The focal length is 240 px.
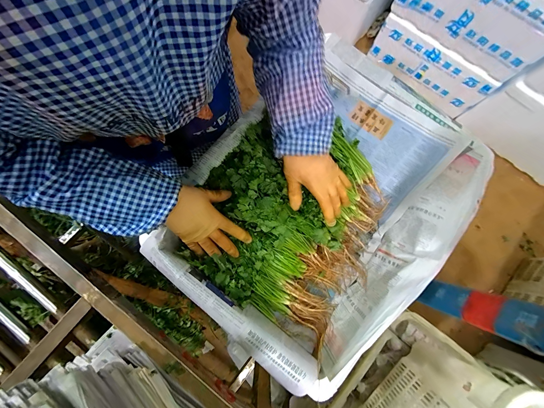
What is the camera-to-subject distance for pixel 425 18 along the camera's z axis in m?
1.002

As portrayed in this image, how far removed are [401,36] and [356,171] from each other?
3.420 feet

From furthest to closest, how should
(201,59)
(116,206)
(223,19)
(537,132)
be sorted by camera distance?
(537,132), (116,206), (201,59), (223,19)

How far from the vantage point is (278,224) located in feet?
1.463

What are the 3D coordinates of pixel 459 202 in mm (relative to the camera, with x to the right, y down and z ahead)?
(365, -3, 460)

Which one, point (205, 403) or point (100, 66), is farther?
point (205, 403)

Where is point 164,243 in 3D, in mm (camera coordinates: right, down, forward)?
(-197, 71, 431)

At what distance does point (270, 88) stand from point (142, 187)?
241 millimetres

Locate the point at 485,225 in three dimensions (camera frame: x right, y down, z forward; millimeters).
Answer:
(1153, 116, 1276)

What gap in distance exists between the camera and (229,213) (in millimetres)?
440

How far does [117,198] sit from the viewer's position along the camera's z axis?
0.317 m

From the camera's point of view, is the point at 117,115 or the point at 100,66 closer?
the point at 100,66

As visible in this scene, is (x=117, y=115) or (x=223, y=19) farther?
(x=117, y=115)

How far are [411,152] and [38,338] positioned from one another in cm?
78.2

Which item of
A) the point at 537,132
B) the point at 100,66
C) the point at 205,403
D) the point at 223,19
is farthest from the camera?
the point at 537,132

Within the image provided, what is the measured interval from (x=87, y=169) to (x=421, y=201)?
0.569m

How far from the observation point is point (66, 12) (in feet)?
0.434

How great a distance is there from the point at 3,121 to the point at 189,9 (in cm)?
18.0

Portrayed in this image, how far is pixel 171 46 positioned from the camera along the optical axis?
20.1cm

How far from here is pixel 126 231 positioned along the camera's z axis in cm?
34.2

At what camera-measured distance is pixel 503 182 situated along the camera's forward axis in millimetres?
1325

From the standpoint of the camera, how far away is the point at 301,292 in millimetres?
499

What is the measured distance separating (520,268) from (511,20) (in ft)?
3.735
